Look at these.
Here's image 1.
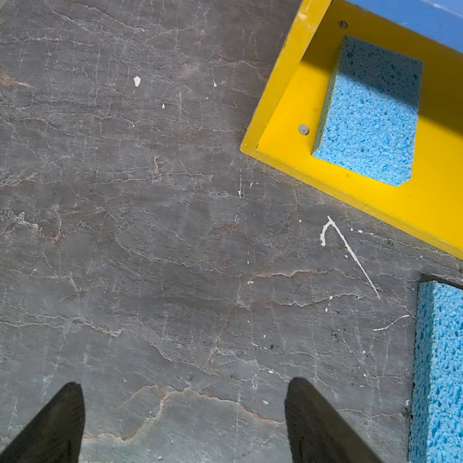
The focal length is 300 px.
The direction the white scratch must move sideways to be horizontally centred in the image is left.
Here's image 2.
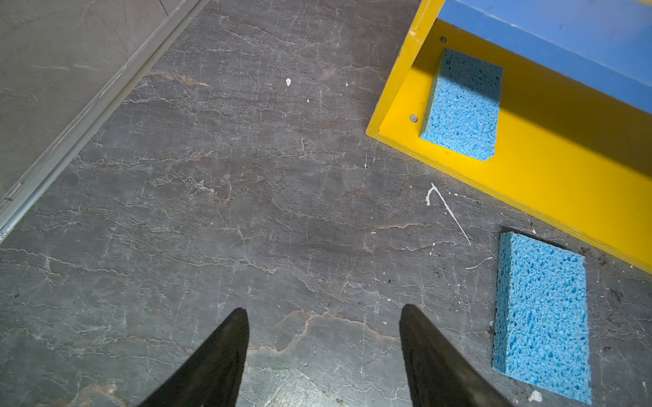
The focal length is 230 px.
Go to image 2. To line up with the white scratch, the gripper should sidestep right.
